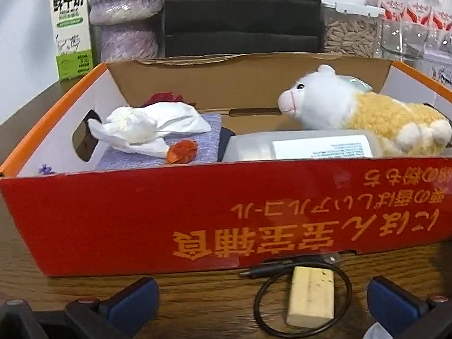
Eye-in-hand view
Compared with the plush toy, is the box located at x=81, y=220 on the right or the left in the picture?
left
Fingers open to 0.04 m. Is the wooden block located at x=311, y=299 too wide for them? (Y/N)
N
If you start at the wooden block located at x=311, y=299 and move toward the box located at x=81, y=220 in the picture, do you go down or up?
up
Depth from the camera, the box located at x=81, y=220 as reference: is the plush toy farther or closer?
farther
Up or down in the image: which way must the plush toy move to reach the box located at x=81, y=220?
down
